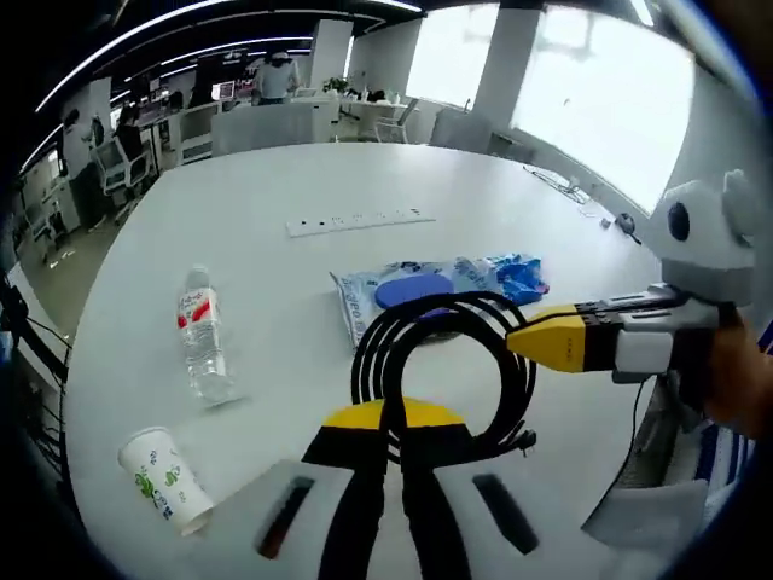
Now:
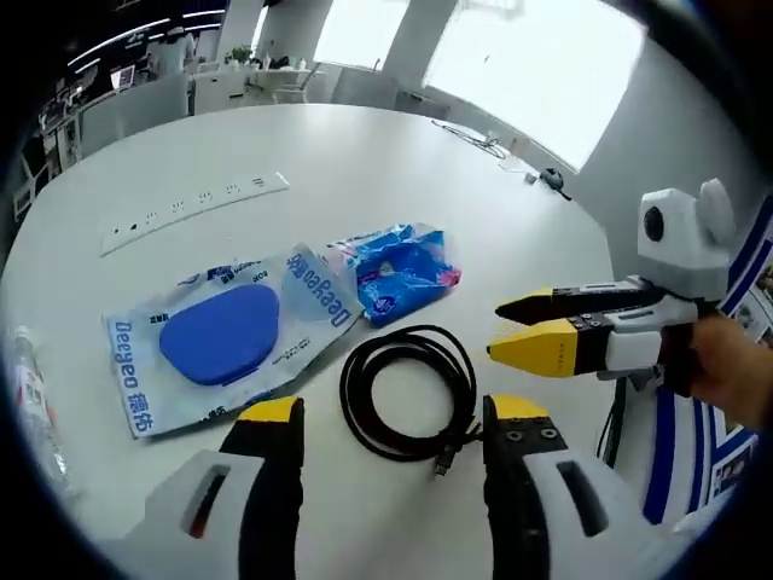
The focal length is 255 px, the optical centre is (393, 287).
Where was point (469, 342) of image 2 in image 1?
hidden
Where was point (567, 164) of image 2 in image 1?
[640, 209]
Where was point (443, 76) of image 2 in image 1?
[528, 119]
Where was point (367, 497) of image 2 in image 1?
[497, 396]
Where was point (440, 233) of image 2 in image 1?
[538, 261]
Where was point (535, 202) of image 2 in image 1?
[609, 244]
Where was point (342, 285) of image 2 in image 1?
[490, 281]
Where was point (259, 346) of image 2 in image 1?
hidden
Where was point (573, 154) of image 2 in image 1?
[646, 197]
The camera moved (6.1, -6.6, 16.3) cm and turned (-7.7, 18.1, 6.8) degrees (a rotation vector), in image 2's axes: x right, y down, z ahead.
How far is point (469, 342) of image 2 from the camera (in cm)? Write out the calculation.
In image 1: hidden, so can't triangulate
Depth ≈ 24.7 cm
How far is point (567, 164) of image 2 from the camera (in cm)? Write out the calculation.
In image 1: (640, 209)
Lens distortion: too large to triangulate
Depth ≈ 152.0 cm
